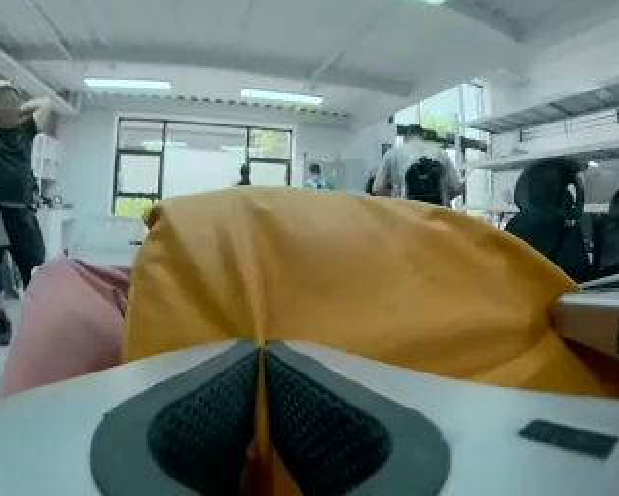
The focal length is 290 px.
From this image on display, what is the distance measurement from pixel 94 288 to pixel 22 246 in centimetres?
177.8

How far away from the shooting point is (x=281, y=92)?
12.134 ft

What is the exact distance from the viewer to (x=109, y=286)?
0.294m

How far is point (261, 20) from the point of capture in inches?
95.79

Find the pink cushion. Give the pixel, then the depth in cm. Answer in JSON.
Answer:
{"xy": [69, 314], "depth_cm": 23.6}

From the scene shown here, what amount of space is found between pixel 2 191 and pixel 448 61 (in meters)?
4.667

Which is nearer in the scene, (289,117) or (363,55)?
(363,55)

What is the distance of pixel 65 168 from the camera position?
12.265 ft

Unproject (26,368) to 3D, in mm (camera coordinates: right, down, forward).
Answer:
(-238, 119, 182)

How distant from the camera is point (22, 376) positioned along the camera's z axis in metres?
0.177

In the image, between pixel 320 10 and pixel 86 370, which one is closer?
pixel 86 370

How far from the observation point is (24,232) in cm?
127.1

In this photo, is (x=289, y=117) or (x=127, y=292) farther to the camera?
(x=289, y=117)

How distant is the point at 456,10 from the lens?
195.7cm

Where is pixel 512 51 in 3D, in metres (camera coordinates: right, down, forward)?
(2.463, -2.118, 2.664)

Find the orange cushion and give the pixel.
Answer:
(351, 277)

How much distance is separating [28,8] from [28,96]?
172.7 cm

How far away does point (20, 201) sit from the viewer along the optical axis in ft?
3.963

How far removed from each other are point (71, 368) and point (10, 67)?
414.4 centimetres
